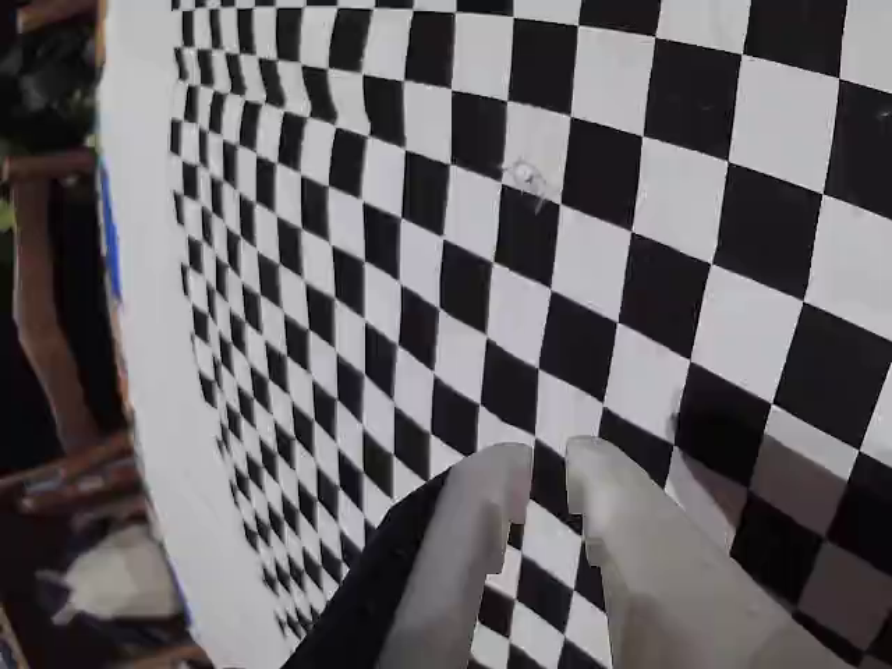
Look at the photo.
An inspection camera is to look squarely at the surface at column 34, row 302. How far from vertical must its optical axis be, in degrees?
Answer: 85 deg
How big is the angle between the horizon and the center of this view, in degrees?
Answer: 35 deg
